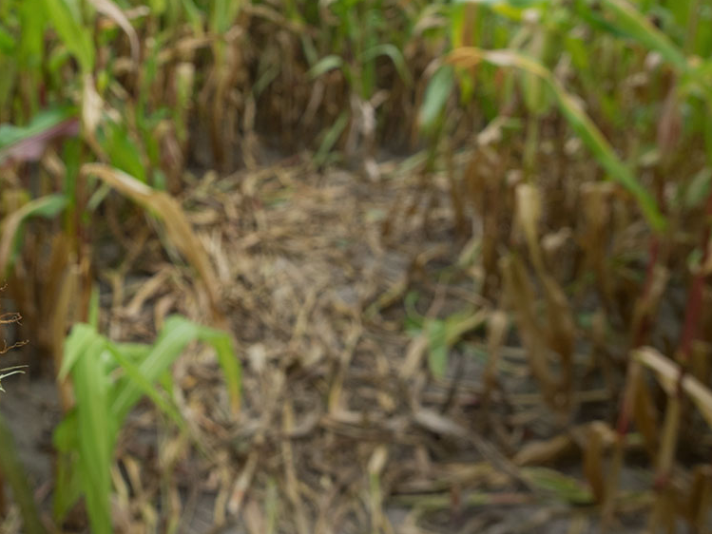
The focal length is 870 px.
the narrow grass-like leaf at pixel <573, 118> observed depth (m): 1.22
